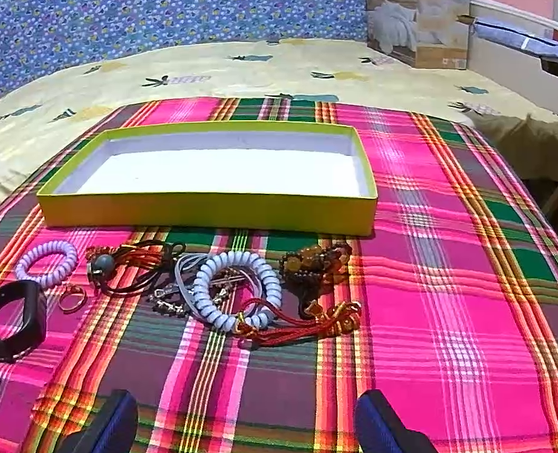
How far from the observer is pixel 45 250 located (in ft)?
0.844

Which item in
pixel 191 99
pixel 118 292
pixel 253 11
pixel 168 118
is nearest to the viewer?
pixel 118 292

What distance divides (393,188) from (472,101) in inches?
34.78

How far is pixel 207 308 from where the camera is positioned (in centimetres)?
20.2

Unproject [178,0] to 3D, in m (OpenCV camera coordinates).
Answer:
(-0.376, -0.966, 1.303)

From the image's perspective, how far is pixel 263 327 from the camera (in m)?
0.202

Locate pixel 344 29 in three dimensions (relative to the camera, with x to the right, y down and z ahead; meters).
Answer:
(0.323, -0.952, 1.586)

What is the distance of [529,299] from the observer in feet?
0.760

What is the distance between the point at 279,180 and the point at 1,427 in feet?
0.958

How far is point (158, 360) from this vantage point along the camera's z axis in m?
0.183

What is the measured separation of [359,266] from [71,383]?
196 mm

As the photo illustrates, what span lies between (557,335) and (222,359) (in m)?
0.232

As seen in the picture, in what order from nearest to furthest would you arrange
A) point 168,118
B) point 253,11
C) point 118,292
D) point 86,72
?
point 118,292
point 168,118
point 86,72
point 253,11

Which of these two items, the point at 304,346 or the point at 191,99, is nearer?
the point at 304,346

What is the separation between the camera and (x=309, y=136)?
38.9cm

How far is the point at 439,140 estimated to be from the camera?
456 millimetres

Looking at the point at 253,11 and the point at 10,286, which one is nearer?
the point at 10,286

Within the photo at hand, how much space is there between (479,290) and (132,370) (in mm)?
234

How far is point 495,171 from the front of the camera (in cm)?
40.0

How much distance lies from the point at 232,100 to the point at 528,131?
0.833 meters

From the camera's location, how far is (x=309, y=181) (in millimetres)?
344

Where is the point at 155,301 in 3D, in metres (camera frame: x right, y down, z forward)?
(-0.075, 0.044, 0.215)

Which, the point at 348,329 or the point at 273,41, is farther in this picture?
the point at 273,41
